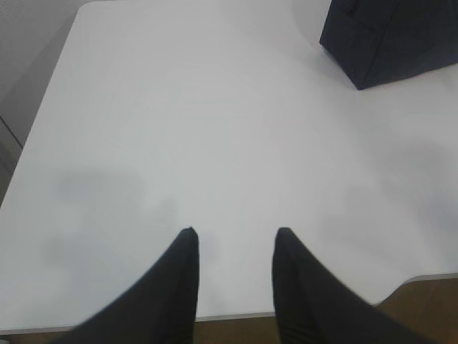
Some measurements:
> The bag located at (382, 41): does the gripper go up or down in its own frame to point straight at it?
For pointing at the bag located at (382, 41), the required vertical shift in the gripper frame is up.
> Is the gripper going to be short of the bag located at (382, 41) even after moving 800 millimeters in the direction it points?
no
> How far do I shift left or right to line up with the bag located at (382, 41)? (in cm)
For the bag located at (382, 41): 19.4 centimeters to the right.
